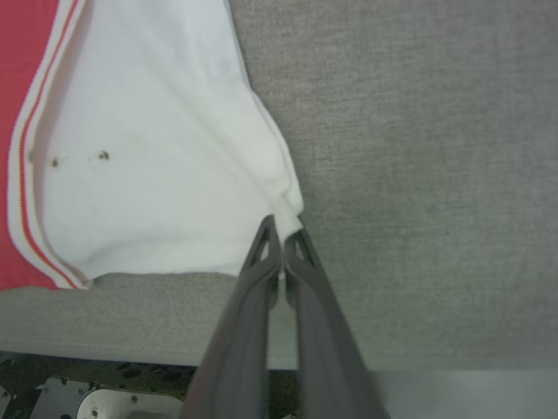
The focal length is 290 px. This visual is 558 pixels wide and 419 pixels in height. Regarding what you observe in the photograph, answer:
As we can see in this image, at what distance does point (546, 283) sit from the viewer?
10.6 centimetres

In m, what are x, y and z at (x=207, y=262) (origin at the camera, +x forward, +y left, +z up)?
(0.120, 0.030, -0.022)

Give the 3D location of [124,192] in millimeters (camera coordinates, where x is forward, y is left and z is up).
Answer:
(117, 64, 7)

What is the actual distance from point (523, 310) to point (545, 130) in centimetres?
6.9

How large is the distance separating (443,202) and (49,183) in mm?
165

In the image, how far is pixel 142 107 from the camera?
0.116 metres

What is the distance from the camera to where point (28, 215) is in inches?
4.86

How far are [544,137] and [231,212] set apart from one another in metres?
0.122

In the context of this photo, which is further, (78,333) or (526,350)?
(78,333)

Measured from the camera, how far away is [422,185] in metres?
0.110

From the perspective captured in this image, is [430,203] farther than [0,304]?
No

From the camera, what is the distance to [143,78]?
0.114 metres

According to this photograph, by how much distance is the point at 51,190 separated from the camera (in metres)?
0.122

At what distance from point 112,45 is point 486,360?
0.656ft

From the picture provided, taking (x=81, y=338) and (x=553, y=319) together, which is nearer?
(x=553, y=319)

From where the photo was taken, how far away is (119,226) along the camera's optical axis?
11.9 centimetres

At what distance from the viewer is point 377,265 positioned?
0.373ft

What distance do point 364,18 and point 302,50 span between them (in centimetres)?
2.7

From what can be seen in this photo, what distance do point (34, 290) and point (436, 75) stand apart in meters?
0.207

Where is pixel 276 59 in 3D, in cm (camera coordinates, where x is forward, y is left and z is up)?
(11.5, 0.1, 6.1)

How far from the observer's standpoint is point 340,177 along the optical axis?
114mm
